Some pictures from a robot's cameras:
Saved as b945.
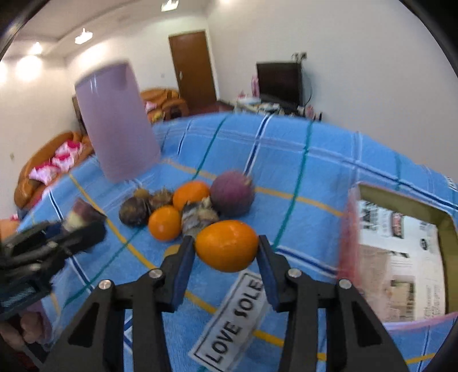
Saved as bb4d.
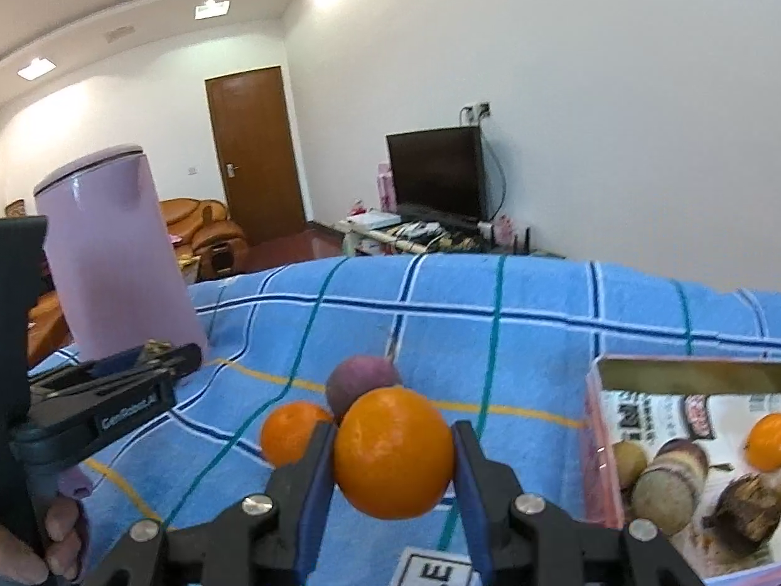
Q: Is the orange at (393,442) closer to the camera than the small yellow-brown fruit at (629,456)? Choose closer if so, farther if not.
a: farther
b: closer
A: b
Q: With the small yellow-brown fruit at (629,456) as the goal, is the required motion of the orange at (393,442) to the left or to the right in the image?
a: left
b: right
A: b
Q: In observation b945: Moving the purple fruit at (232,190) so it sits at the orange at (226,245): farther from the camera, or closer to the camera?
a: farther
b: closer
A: b
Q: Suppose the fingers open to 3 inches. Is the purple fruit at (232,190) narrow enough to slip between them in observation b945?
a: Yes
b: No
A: a
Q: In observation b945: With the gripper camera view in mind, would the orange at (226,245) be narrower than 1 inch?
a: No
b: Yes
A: a
